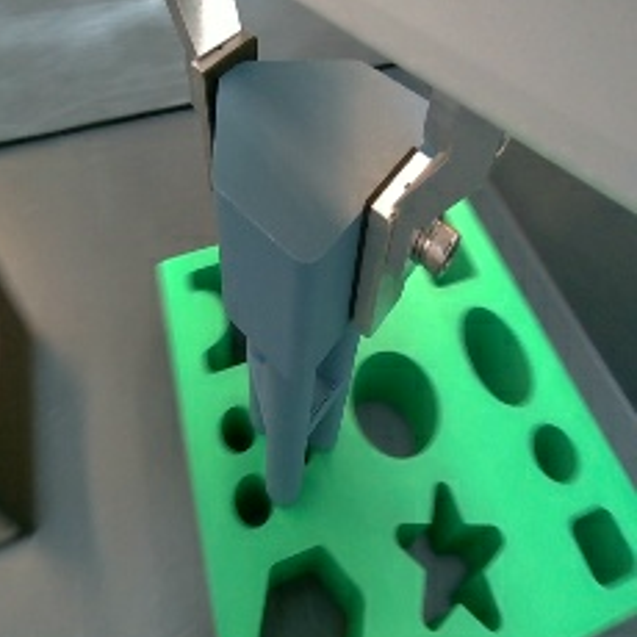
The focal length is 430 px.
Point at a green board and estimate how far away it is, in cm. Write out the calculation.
Pixel: (499, 469)
Endpoints: (195, 489), (594, 422)
Span in pixels = sqrt((594 - 195)^2 + (489 - 422)^2) = 405 px
Physical span: about 23.1 cm
Depth = focal length * physical span / span in pixels = 430 * 23.1 / 405 = 24.5 cm
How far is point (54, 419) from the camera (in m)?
0.30
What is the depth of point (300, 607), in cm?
25.0
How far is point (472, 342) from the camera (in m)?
0.30
